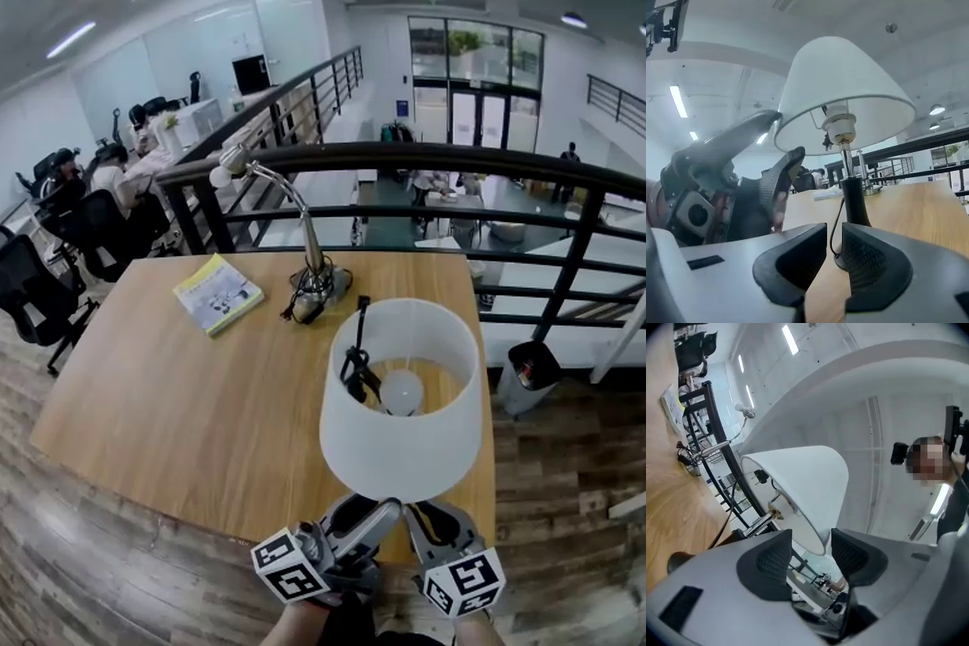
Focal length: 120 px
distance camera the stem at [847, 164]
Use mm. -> In this image, the depth of the stem at [847, 164] is roughly 166 mm.
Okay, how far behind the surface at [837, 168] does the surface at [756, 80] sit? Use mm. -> Taking the surface at [837, 168] as the reference, the surface at [756, 80] is farther away by 1431 mm.
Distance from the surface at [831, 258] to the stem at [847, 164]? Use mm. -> A straight line from the stem at [847, 164] to the surface at [831, 258] would be 187 mm long.
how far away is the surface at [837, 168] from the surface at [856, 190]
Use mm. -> distance from the surface at [856, 190] to the surface at [837, 168] is roughly 1096 mm
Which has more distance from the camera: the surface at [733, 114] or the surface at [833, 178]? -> Of the surface at [833, 178] and the surface at [733, 114], the more remote from the camera is the surface at [733, 114].
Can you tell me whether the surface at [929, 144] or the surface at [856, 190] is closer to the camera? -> Depth-wise, of the surface at [929, 144] and the surface at [856, 190], the nearer is the surface at [856, 190].
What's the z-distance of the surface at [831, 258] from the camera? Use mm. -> In this image, the depth of the surface at [831, 258] is roughly 188 mm.
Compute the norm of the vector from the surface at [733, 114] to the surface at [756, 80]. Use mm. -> Straight-line distance, the surface at [733, 114] to the surface at [756, 80]: 1819 mm.
